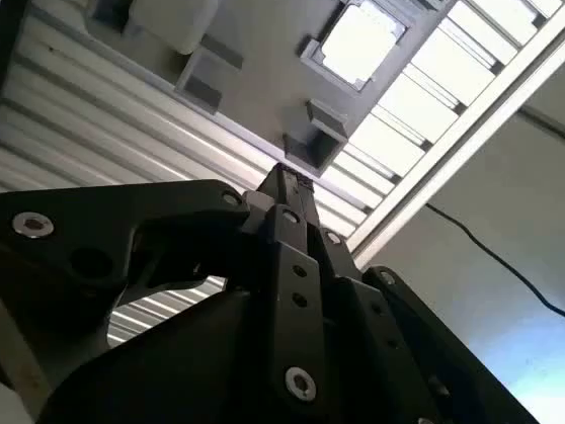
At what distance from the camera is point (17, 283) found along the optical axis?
66 millimetres

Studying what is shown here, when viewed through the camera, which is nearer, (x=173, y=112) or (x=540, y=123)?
(x=173, y=112)

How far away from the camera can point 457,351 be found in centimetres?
9.4

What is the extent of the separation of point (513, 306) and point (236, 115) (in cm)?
172.1

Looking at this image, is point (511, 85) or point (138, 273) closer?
point (138, 273)

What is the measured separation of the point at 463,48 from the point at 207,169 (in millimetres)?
230

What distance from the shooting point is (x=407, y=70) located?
314mm

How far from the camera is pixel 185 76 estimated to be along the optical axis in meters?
0.266

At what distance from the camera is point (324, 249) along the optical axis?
0.115 metres

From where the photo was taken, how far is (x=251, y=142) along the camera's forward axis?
345mm

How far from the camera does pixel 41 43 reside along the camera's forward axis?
0.957 ft

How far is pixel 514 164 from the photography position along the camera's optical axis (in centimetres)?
128.4

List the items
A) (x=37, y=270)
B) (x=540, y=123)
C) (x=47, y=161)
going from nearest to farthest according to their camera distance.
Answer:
(x=37, y=270)
(x=47, y=161)
(x=540, y=123)

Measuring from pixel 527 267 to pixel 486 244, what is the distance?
22.1cm

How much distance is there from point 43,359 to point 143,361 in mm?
17

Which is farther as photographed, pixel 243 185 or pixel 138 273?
pixel 243 185

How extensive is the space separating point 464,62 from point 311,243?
26.5cm

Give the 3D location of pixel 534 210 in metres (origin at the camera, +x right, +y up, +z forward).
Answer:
(0.866, 0.004, 1.386)

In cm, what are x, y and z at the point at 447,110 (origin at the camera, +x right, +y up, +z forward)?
(13.7, 8.4, 33.3)

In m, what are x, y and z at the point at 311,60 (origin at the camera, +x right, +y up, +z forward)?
(0.021, 0.111, 0.290)

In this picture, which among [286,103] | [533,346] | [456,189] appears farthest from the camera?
[533,346]

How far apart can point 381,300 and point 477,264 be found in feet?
5.253

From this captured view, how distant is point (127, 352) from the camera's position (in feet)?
0.204
